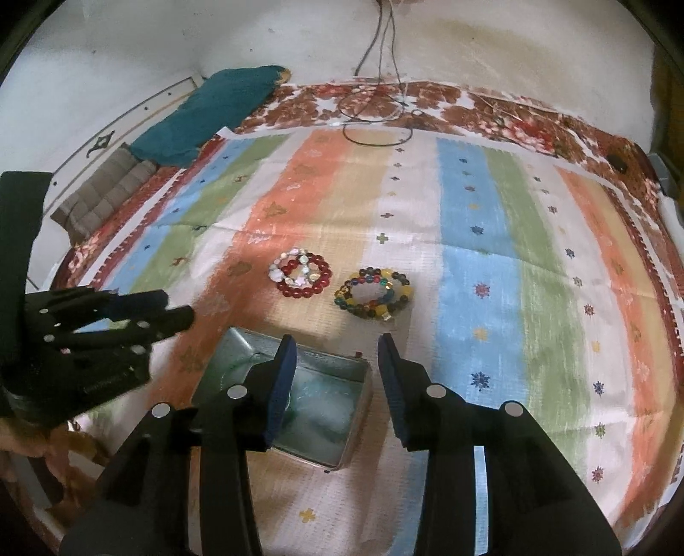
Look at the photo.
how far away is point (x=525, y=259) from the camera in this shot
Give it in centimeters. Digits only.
32.0
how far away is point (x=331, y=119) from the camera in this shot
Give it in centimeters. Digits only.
68.0
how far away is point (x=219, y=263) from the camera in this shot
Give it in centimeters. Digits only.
37.6
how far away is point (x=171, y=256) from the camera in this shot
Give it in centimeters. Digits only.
40.8
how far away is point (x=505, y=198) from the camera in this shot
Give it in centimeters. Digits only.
41.1
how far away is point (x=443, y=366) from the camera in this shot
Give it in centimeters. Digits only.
25.4
